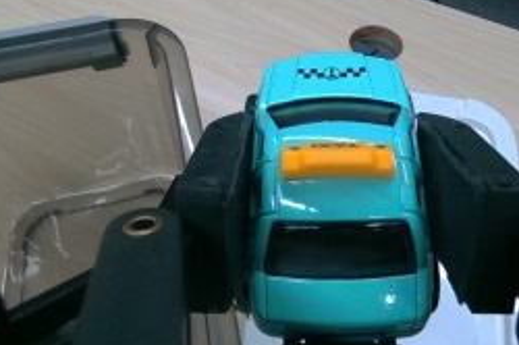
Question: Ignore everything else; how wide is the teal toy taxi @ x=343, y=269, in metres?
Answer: Approximately 0.032 metres.

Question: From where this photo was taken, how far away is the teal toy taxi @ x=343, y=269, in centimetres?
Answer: I'd say 8.0 centimetres.

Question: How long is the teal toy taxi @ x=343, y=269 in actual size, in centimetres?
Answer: Approximately 6.4 centimetres.

